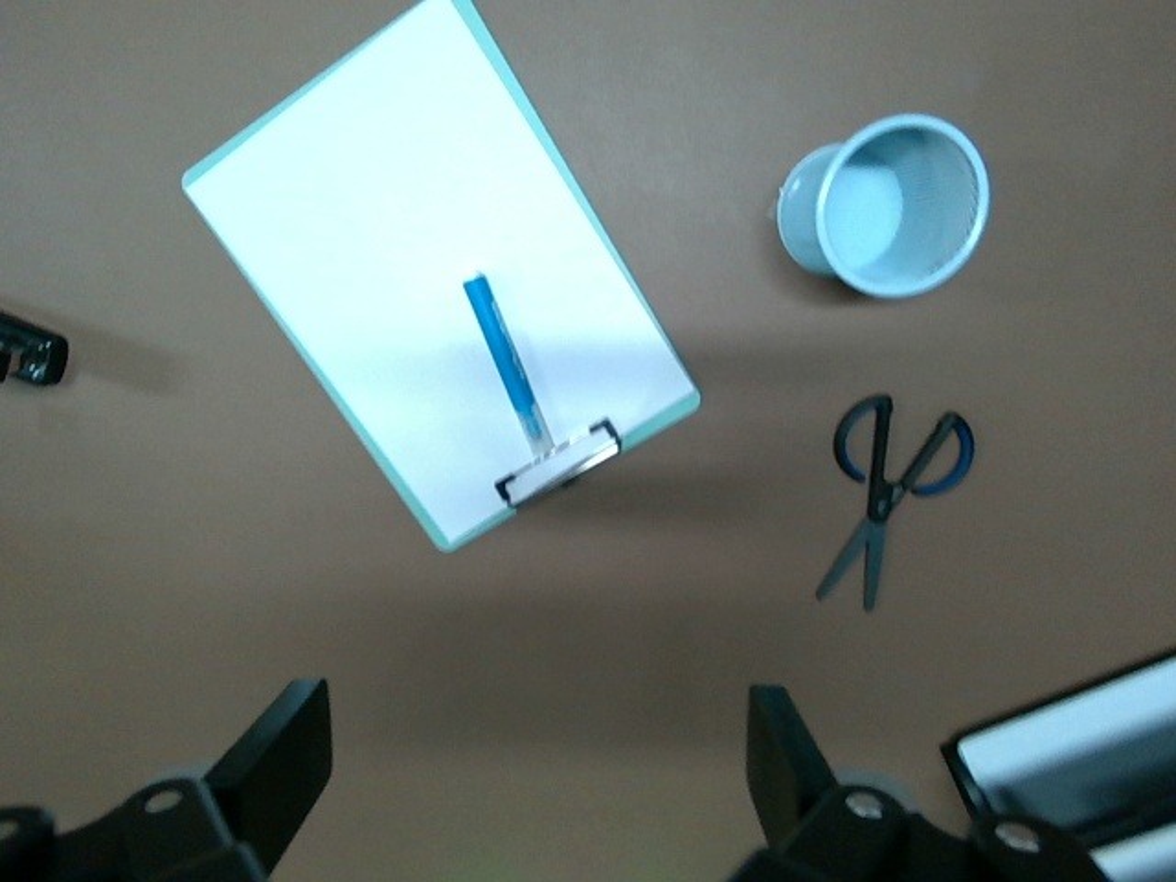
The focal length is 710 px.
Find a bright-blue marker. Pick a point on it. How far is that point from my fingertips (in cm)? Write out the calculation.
Where the fingertips would meet: pixel (545, 703), depth: about 16.4 cm
Bright-blue marker: pixel (480, 293), depth: about 46.4 cm
Ahead = object depth - fingertip depth = 46.4 - 16.4 = 30.0 cm
Right of the fingertips: about -6.2 cm
Down from the fingertips: about -15.8 cm
Distance = sqrt(ahead^2 + right^2 + down^2) = sqrt(30.0^2 + (-6.2)^2 + (-15.8)^2) = 34.5 cm
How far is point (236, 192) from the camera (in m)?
0.46
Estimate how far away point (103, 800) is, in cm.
59.6
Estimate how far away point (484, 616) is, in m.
0.54
